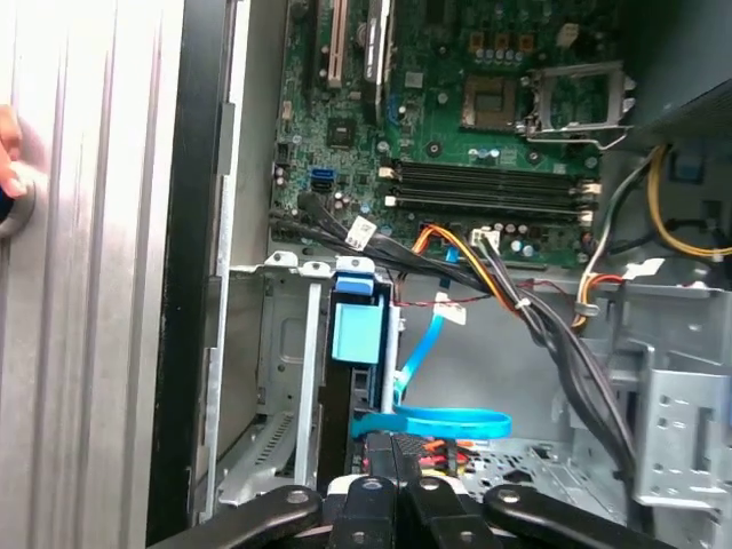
In camera coordinates, the spot at pixel 492,103 has a depth of 34.0 centimeters.
The estimated depth of the disk located at 352,332 from the camera is 20.8 centimeters.
Of the pair the spot at pixel 176,174 and the spot at pixel 299,302, the one farther out is the spot at pixel 299,302.
Weighing the spot at pixel 606,319 against the spot at pixel 698,469 for camera distance, the nearer is the spot at pixel 698,469.
